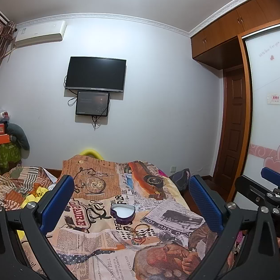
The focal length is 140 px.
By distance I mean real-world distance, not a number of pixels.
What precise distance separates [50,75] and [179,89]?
1.798m

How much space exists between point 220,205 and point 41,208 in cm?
11.7

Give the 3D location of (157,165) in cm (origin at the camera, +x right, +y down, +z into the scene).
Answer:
(25.6, 36.3, 194.0)

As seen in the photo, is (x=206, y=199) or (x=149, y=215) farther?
(x=149, y=215)

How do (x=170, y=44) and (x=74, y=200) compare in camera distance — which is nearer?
(x=74, y=200)

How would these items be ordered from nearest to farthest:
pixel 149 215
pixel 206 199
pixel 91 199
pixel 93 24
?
pixel 206 199
pixel 149 215
pixel 91 199
pixel 93 24

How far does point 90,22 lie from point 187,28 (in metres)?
1.506

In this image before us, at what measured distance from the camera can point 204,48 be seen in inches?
57.87

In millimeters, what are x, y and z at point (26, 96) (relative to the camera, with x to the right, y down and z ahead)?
(-1505, -580, 1297)

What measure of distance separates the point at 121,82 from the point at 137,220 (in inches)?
58.84

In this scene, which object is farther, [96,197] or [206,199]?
[96,197]

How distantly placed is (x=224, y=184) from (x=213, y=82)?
5.616 ft

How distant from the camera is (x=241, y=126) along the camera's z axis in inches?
64.17

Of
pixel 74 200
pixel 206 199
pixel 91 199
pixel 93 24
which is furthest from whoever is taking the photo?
pixel 93 24

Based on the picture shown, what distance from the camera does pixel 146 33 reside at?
156.8 cm

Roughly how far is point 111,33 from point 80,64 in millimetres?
665

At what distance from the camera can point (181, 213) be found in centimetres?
51.0

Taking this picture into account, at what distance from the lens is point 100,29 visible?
1.398 meters

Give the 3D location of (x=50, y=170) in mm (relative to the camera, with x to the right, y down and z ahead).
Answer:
(-788, 282, 1012)

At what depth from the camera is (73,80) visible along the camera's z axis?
1.392 metres

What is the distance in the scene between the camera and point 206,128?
2.068 metres

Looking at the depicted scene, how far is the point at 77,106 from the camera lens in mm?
1455

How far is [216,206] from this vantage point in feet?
0.244
